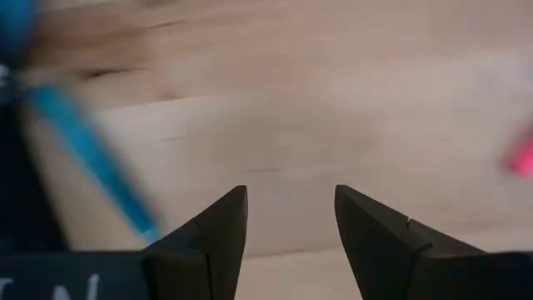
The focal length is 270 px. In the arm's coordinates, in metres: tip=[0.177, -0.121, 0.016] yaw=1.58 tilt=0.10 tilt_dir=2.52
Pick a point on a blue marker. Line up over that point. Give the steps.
Blue marker: pixel (48, 99)
Spot straight below the gripper: (284, 171)
Gap right in the picture ~ -0.116 m
Gap up in the picture ~ 0.039 m
Picture right, in the arm's axes = (cos(yaw), sin(yaw)) = (cos(1.58), sin(1.58)) = (-0.009, 1.000)
Picture up, in the arm's axes = (-sin(yaw), cos(yaw)) = (-1.000, -0.009)
Move = gap right * picture right + gap up * picture up = -0.116 * (-0.009, 1.000) + 0.039 * (-1.000, -0.009) = (-0.038, -0.116) m
New position = tip + move = (0.177, -0.121) + (-0.038, -0.116) = (0.139, -0.237) m
Distance to move = sqrt((-0.038)**2 + (-0.116)**2) = 0.122 m
Lined up before moving (within 0.02 m)? 0.122 >= 0.02, so no
